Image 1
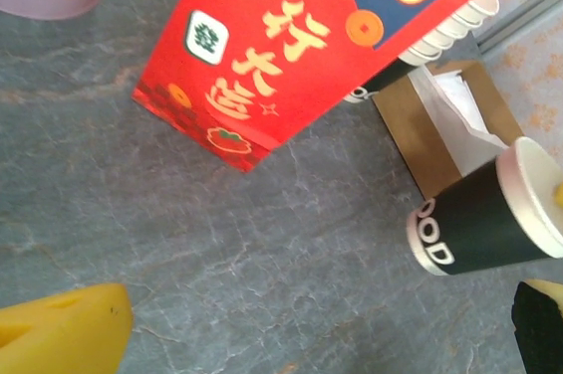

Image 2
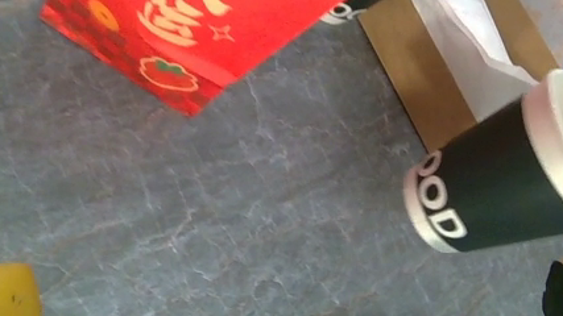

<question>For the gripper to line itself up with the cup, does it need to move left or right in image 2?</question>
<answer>right</answer>
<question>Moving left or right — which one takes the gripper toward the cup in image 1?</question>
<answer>right</answer>
